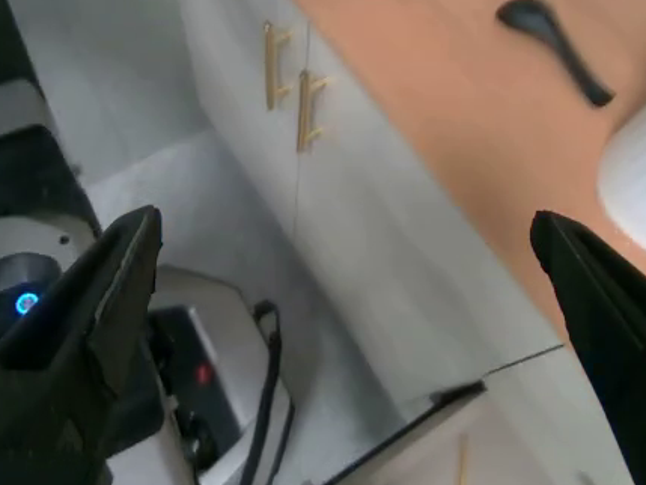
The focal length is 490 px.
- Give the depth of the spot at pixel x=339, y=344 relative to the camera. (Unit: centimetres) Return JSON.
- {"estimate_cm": 113.0}
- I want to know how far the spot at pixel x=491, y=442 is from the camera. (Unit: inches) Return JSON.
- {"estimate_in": 27.6}
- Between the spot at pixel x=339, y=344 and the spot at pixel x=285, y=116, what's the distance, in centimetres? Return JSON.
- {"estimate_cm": 61.9}
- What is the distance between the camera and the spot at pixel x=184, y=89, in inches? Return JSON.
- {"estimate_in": 43.9}
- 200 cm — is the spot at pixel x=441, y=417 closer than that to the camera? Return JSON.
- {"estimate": true}
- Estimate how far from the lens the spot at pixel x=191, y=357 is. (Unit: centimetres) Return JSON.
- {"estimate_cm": 91.0}
